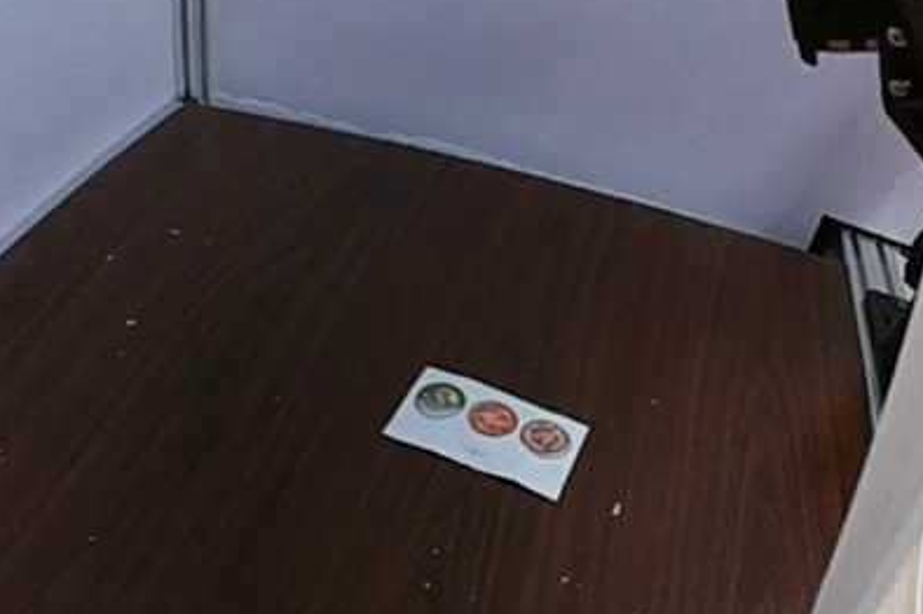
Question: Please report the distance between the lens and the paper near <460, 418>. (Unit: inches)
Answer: The paper near <460, 418> sits about 19.4 in away.

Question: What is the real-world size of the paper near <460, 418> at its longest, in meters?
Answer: That's around 0.116 m.

